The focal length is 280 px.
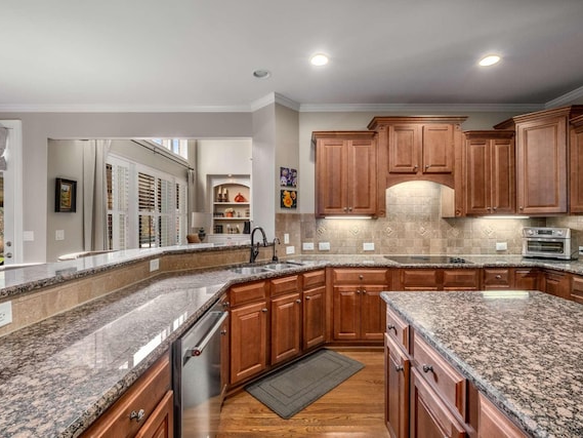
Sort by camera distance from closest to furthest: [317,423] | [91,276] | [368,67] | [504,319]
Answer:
[504,319] → [91,276] → [317,423] → [368,67]

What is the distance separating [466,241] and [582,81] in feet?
6.48

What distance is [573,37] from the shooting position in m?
2.13

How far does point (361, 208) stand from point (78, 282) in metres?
2.55

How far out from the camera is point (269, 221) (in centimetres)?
325

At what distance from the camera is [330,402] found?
2.10 m

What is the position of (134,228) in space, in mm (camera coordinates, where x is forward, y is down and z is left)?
(4841, 156, 2631)

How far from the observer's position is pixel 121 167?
4549 mm

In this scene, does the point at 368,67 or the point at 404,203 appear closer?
the point at 368,67

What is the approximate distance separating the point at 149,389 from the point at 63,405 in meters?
0.33

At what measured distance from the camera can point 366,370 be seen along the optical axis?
2519 millimetres

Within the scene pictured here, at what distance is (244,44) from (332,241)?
87.9 inches

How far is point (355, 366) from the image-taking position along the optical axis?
2.57 meters

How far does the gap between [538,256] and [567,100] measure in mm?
1828

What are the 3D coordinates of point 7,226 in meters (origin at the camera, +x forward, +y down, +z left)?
(3.44, 0.08, 3.34)

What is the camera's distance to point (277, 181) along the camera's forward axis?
3.23m

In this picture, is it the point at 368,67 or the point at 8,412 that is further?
the point at 368,67

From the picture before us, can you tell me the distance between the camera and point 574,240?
300 cm

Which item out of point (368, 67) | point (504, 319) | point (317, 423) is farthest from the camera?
point (368, 67)

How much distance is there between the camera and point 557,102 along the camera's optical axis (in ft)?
10.6

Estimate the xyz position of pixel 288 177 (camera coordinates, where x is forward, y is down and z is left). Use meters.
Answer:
(3.32, -0.48, 0.03)

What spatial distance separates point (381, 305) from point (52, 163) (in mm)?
4225

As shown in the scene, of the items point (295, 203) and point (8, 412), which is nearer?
point (8, 412)
